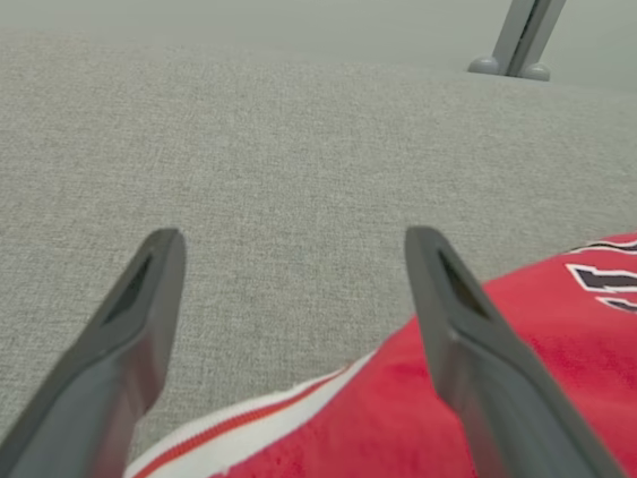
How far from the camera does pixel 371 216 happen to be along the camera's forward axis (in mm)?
257

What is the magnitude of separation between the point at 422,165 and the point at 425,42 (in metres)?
0.482

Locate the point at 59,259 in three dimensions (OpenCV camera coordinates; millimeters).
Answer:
(-101, 9, 219)

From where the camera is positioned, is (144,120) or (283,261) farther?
(144,120)

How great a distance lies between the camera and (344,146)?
30.0cm

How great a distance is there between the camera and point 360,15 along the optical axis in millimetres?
688

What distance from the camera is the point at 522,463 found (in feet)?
0.218

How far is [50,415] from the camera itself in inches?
2.71

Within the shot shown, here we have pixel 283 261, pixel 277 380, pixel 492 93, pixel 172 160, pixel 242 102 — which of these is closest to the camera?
pixel 277 380

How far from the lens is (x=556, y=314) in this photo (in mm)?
167

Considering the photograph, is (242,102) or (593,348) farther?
(242,102)

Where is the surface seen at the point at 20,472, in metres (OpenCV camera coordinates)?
(-0.032, 0.025, 0.063)

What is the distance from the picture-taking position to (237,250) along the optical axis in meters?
0.232

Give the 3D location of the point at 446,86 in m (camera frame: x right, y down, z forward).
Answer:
(0.090, -0.106, 0.386)

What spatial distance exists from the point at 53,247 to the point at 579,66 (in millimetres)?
732

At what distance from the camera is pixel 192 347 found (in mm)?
197

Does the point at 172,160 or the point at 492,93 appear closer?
the point at 172,160

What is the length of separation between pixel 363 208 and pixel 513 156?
107mm

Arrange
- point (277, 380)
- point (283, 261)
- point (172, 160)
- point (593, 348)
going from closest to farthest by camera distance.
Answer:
1. point (593, 348)
2. point (277, 380)
3. point (283, 261)
4. point (172, 160)

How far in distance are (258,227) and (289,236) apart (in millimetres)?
14

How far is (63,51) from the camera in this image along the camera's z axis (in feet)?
1.183

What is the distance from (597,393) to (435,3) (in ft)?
2.047

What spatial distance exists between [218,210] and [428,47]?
56.1 cm
